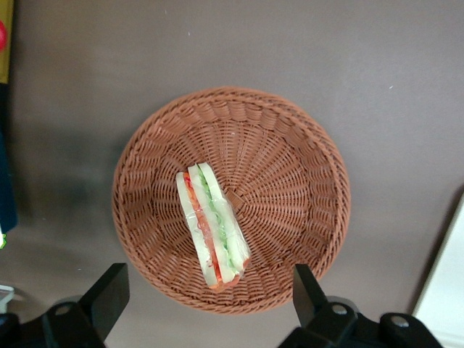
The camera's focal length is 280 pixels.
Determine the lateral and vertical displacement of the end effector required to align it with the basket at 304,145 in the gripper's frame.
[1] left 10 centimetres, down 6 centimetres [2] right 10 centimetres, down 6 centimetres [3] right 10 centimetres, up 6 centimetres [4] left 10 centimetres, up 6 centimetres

3

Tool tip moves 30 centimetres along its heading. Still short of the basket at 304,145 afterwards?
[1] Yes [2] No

2

